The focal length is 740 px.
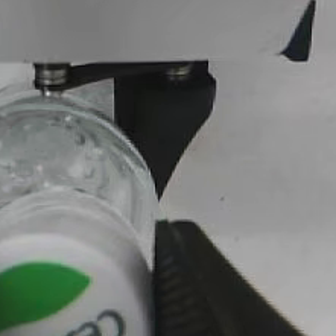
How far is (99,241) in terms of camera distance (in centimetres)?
11.4

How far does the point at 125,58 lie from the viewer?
0.491 feet

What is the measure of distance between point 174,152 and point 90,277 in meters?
0.119

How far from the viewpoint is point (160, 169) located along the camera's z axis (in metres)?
0.230

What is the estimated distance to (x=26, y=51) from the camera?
0.470 ft

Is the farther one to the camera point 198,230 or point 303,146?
point 303,146

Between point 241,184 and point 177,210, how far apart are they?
28 millimetres

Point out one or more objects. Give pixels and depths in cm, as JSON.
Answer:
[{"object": "cap", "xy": [49, 324], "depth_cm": 11.4}]

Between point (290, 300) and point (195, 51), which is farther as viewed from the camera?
point (290, 300)

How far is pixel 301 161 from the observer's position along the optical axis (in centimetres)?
31.1

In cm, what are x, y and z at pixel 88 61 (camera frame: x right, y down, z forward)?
(-1.6, -2.1, 14.8)

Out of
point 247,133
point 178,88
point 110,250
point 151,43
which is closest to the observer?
point 110,250

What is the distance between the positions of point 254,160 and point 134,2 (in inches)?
6.93

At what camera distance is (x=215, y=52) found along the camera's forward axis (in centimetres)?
15.3

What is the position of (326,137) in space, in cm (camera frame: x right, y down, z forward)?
(6.2, -1.3, 31.0)

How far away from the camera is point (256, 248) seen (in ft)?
1.040

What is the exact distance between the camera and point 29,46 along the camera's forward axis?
0.469 ft

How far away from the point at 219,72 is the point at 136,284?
0.196 meters
